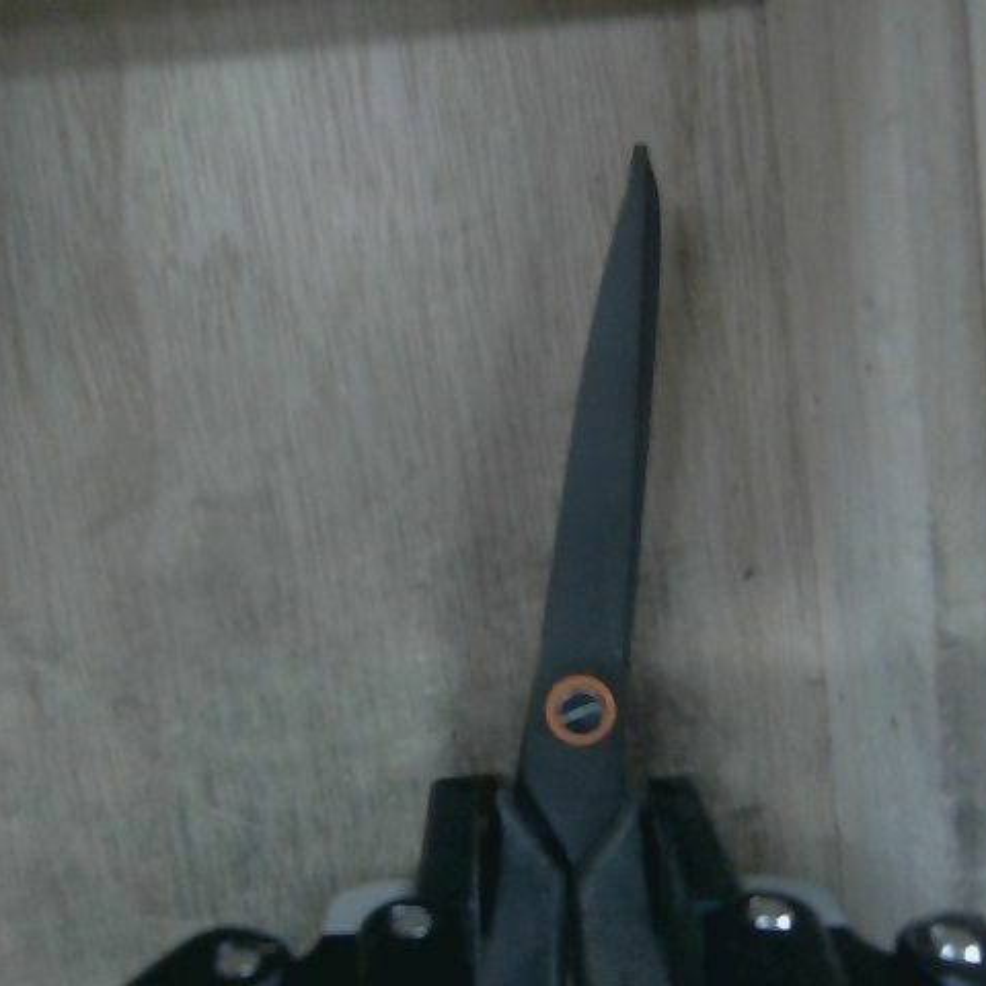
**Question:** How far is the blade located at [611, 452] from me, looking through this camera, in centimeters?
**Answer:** About 13.8 centimetres

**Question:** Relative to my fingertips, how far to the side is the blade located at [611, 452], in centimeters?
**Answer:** Right 0.6 centimetres

